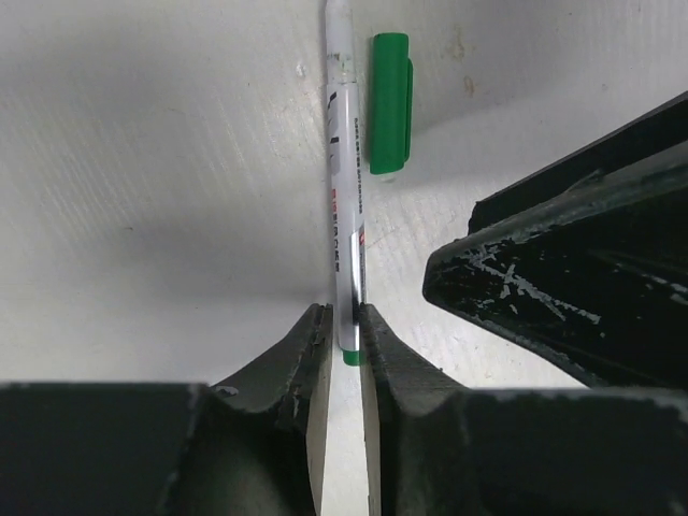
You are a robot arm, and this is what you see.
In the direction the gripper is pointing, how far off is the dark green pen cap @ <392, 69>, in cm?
4.7 centimetres in the pointing direction.

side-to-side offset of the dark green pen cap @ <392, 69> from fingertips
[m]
It comes to 0.014 metres right.

